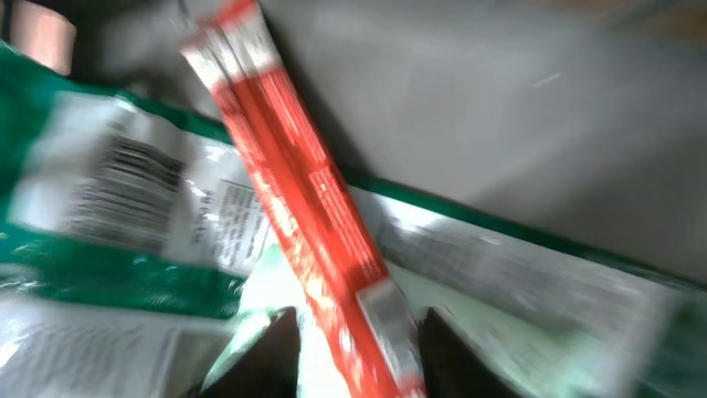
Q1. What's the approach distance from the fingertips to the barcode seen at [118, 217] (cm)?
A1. Looks like 3.8 centimeters.

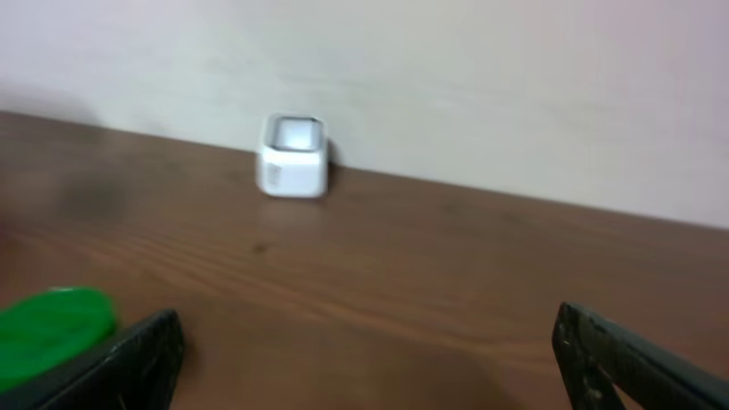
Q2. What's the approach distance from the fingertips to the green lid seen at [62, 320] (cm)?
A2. Looks like 8.8 centimeters.

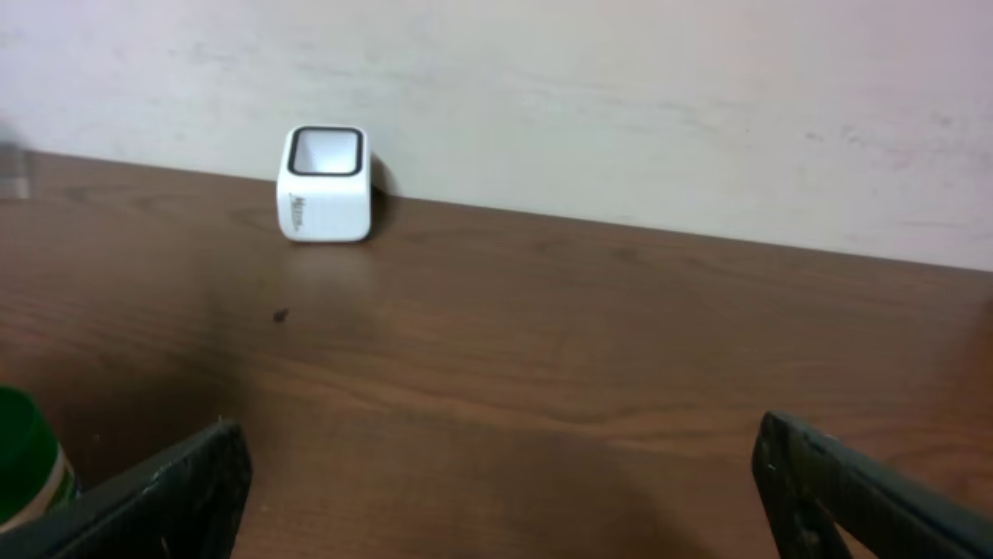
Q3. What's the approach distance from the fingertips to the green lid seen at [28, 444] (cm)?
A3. Looks like 7.2 centimeters.

